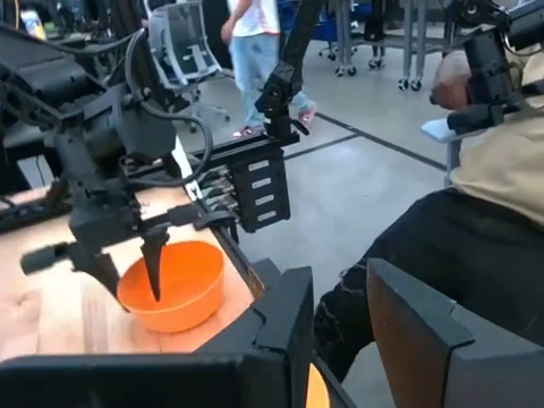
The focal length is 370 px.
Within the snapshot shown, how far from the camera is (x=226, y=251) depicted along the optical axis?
0.55 metres

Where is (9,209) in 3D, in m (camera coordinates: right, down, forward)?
(-0.487, 0.010, 0.718)

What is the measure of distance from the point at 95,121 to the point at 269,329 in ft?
1.09

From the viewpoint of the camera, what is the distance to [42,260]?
374mm

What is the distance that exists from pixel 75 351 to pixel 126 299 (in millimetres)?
92

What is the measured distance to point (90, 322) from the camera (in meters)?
0.47

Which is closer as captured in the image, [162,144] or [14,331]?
[162,144]

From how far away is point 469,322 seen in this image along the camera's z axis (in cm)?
6.4

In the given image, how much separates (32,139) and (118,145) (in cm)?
78.0

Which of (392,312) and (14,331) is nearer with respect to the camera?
(392,312)

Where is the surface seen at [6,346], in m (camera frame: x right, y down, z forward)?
(-0.312, 0.168, 0.453)

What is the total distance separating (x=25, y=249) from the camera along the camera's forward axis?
2.110 feet

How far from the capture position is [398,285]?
83 millimetres

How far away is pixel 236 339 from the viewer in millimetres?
63

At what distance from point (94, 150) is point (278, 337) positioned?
0.33 m

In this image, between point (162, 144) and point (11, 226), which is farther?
point (11, 226)

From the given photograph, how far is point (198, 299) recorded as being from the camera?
39.5 centimetres

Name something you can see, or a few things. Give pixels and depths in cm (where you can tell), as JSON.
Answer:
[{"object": "seated person", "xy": [525, 205]}, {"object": "table", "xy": [60, 308], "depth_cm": 49.9}]
